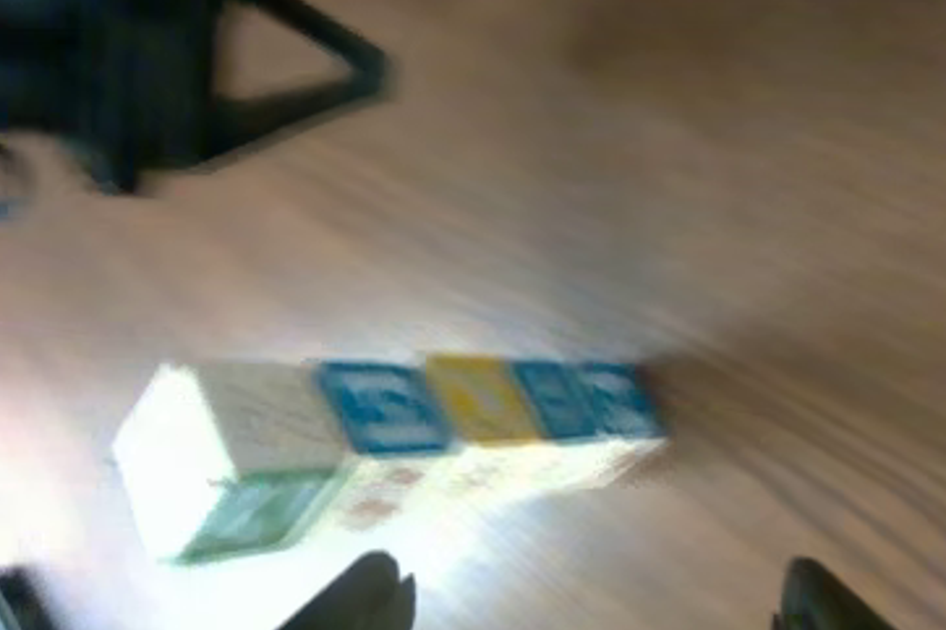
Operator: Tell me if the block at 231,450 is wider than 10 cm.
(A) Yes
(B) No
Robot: (B) No
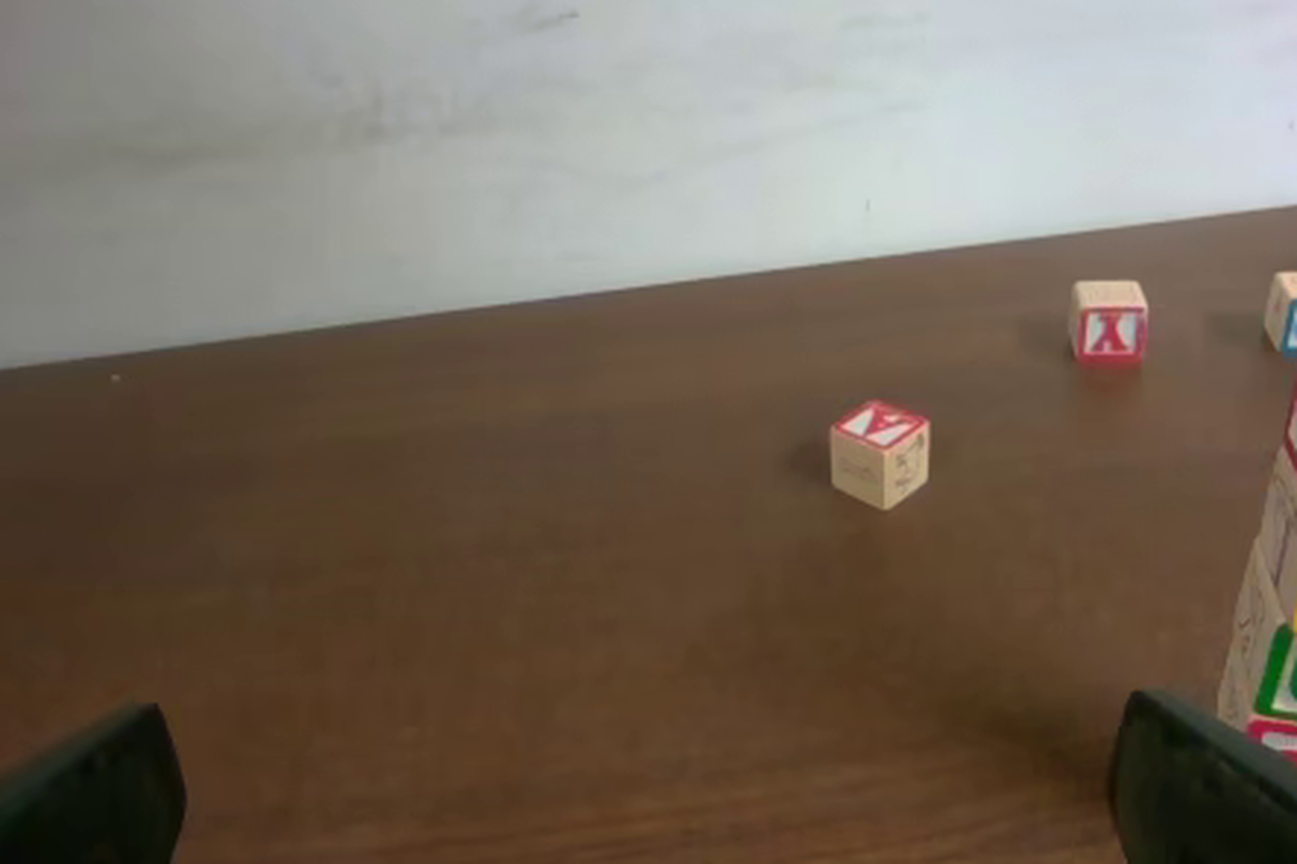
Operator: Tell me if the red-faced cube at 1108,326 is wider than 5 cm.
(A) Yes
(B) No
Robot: (B) No
